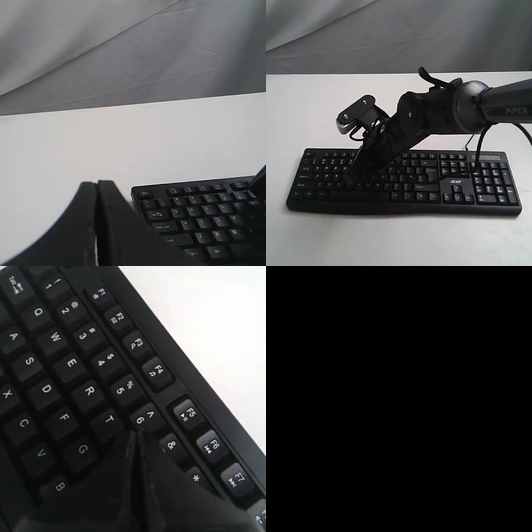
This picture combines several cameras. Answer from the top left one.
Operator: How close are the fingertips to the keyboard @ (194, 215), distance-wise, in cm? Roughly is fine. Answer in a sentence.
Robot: The keyboard @ (194, 215) is located 26 cm from the end effector's fingertips.
